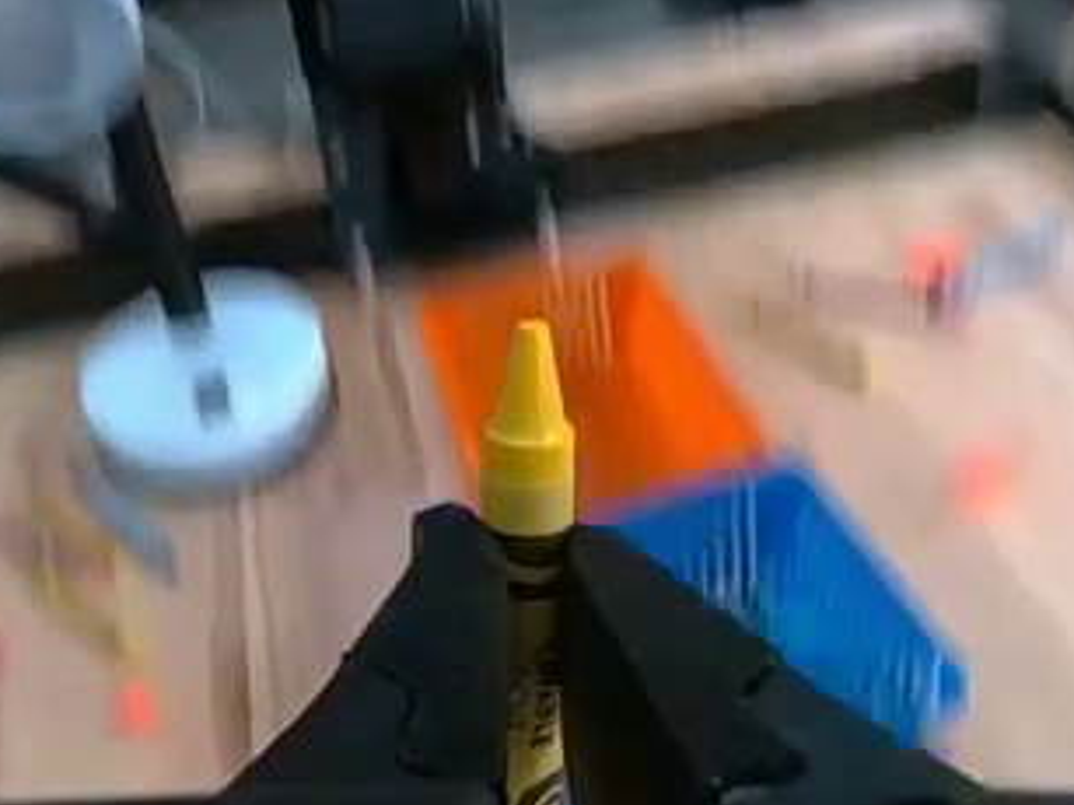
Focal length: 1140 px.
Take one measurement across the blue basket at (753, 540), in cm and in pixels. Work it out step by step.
Actual size ≈ 11.7 cm
Edges: (694, 487), (965, 697)
Size in pixels = √((965 - 694)² + (697 - 487)²) = 343 px
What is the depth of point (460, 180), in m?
0.633
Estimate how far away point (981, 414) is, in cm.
51.0
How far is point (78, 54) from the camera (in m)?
0.431
